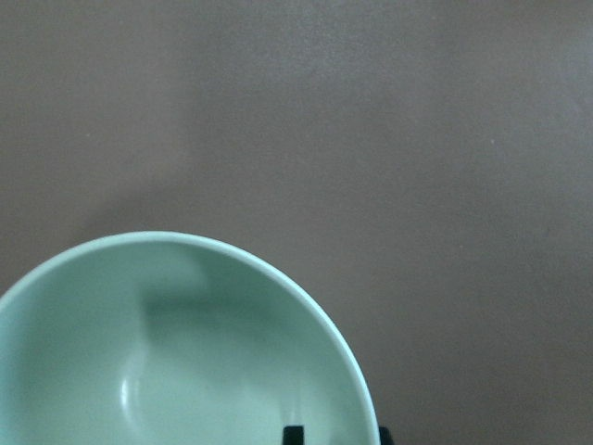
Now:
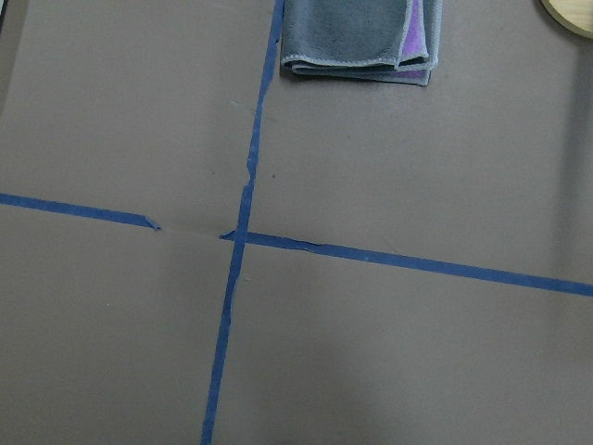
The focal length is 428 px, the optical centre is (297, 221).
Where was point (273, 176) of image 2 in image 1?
out of view
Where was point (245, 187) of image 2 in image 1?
out of view
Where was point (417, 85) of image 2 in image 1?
out of view
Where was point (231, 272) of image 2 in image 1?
out of view
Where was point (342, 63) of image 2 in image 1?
out of view
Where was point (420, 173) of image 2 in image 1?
out of view
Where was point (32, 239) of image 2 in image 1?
out of view
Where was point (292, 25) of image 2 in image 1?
out of view
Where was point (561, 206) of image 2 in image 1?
out of view
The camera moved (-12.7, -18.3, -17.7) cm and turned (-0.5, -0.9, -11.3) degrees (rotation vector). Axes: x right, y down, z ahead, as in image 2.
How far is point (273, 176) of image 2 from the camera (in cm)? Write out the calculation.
In image 1: out of view, so can't triangulate
Depth by eye: about 38.2 cm
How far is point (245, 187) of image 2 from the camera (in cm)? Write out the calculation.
In image 1: out of view, so can't triangulate
Depth by eye: about 38.3 cm
